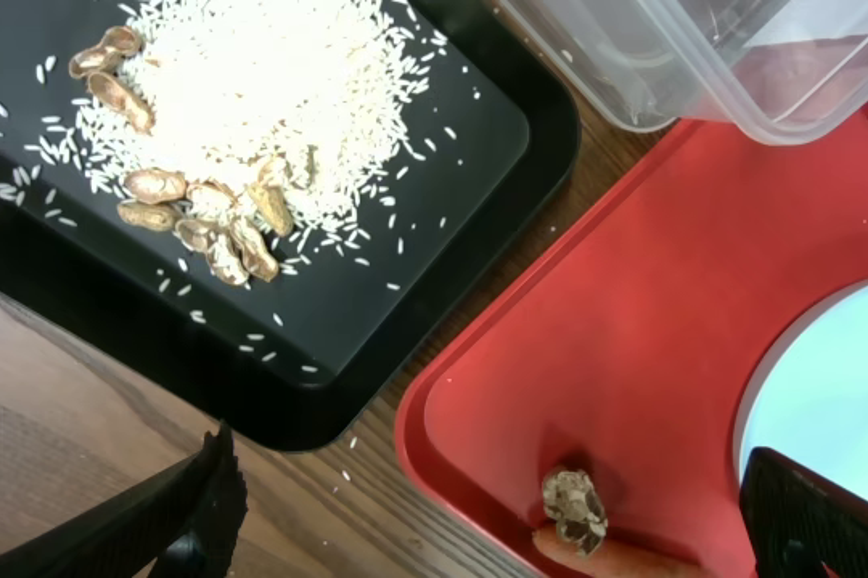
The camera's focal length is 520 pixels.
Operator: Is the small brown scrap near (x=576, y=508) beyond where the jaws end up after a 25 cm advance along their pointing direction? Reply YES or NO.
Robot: NO.
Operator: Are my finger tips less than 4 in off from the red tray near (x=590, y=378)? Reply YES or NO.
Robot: NO.
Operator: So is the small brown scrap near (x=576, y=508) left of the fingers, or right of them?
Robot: Right.
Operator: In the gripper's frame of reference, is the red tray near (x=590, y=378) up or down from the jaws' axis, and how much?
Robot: Down by 8.9 cm.
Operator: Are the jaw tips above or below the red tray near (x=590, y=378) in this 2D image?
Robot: Below.
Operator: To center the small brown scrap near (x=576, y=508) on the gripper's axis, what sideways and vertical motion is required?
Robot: Right by 4.4 cm, down by 15.0 cm.
